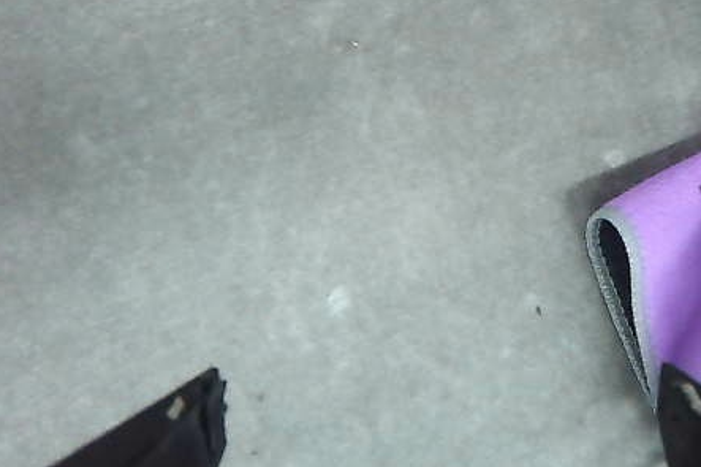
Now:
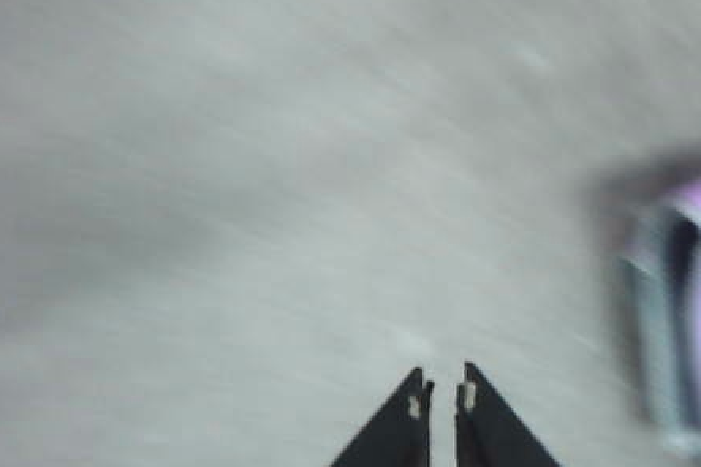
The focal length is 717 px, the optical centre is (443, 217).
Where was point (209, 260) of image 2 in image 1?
[69, 191]
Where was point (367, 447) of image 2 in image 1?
on the gripper
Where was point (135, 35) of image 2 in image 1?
out of view
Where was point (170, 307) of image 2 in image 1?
[16, 250]
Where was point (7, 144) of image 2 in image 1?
out of view
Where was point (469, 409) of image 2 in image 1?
on the gripper
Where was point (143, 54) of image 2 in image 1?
out of view
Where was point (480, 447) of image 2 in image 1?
on the gripper
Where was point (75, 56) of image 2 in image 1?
out of view
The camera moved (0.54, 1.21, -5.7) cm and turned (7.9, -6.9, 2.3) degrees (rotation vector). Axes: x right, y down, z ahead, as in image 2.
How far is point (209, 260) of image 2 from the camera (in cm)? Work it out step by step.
Match in image 1: (69, 191)
Lens distortion: small
Corrected for the turn = (69, 191) rotated by (-7.9, 6.9, -2.3) degrees = (172, 302)
Parallax in y = 302 − 260 = 42 px
Pixels from centre = 302 − 217 = 85 px
Depth = (focal length × move down − pixels from centre × move ahead) / parallax = (717 × 1.21 − 85 × (-5.7)) / 42 = (867.57 − (-484.5)) / 42 = 1352.07 / 42 = 32.2 cm
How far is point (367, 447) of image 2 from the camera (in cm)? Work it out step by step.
Match in image 1: it moves with the camera, so can't triangulate
Depth by eye ≈ 9.5 cm
